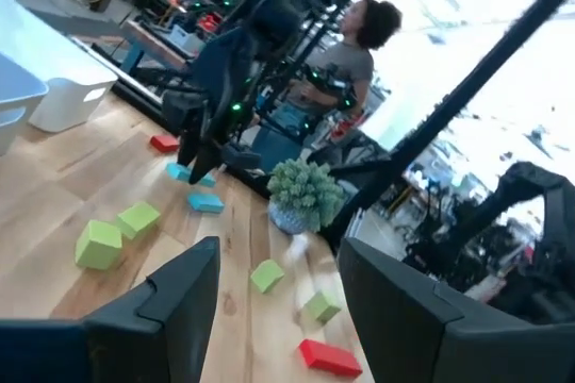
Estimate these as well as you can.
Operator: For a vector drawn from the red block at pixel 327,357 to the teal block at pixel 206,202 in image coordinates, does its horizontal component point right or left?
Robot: left
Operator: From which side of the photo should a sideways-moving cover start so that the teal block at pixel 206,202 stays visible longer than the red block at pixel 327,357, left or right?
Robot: right
